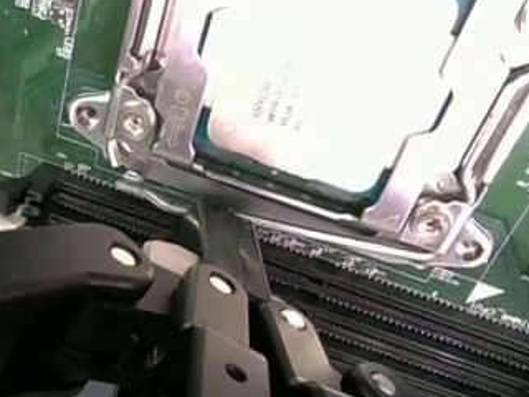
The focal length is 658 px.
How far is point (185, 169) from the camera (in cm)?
15.2
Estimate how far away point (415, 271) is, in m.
0.158
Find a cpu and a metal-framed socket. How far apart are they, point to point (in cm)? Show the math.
Cpu: at (344, 62), depth ~ 12.9 cm
Metal-framed socket: at (156, 72), depth ~ 14.1 cm
Gap across the image ~ 3.8 cm
Depth gap = 14.1 - 12.9 = 1.2 cm
Total distance = sqrt(gap across the image**2 + depth gap**2) = sqrt(3.8**2 + 1.2**2) = 4.0 cm
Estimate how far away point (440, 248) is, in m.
0.150
